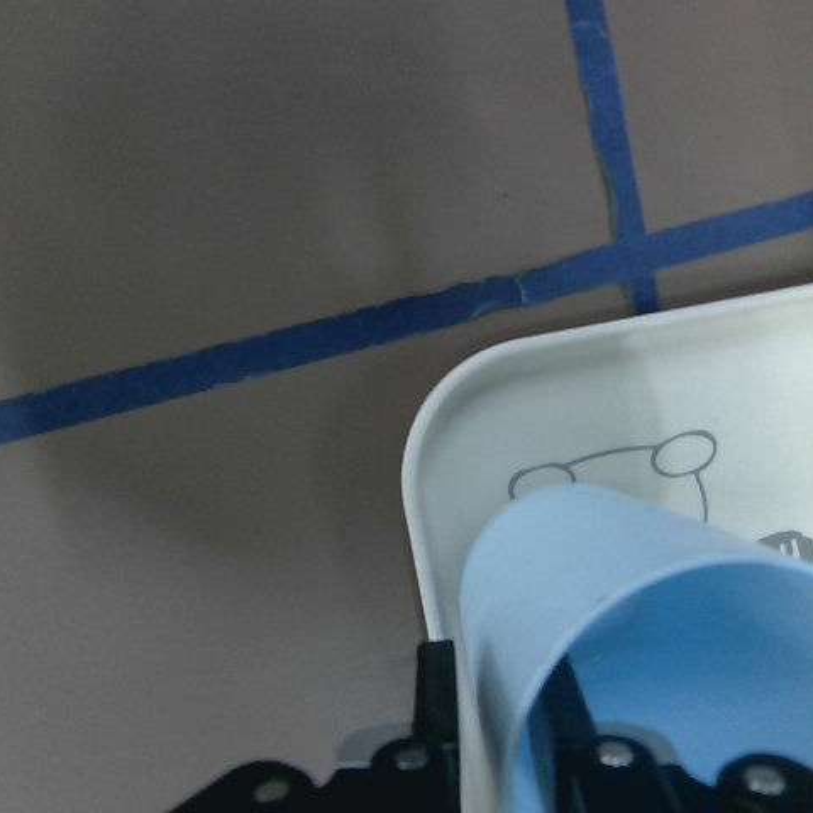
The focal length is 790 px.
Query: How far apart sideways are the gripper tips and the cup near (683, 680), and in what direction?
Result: right 4.7 centimetres
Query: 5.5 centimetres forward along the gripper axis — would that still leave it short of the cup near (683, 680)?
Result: no
